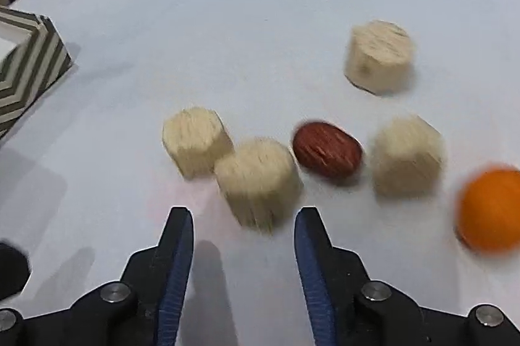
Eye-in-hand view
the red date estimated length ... 3cm.
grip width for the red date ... 2cm.
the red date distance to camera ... 14cm.
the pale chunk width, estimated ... 3cm.
